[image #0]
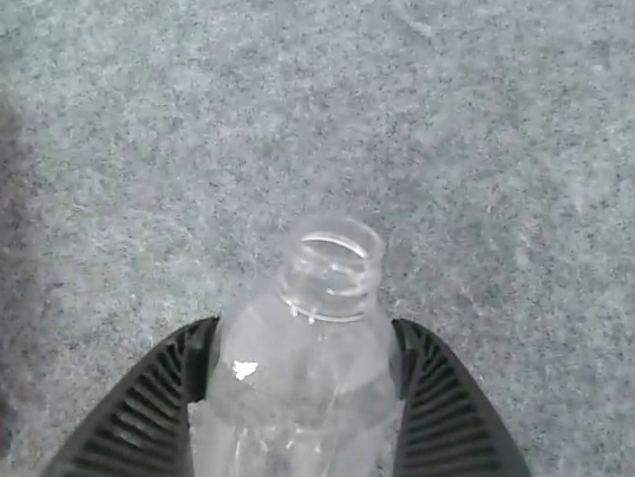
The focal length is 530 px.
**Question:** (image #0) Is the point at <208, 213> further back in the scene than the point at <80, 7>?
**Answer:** no

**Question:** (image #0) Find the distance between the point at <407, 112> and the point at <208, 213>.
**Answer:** 0.098m

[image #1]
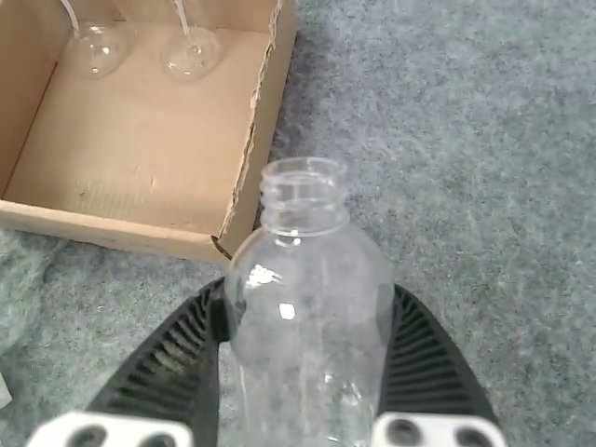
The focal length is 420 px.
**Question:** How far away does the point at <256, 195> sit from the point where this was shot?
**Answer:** 0.213m

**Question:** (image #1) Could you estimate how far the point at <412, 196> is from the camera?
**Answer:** 0.226m

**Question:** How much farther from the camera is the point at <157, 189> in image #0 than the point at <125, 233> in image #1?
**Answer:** 0.056m

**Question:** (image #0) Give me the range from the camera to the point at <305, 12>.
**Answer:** 0.258m

